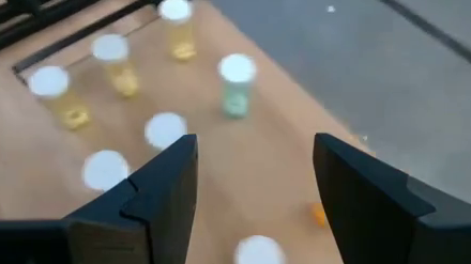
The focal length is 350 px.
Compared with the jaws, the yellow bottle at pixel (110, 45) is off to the left.
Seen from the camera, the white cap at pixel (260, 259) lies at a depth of 191mm.
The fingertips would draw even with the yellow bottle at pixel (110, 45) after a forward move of 171mm.
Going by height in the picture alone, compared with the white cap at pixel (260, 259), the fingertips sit higher.
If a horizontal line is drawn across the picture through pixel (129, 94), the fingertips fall below it.
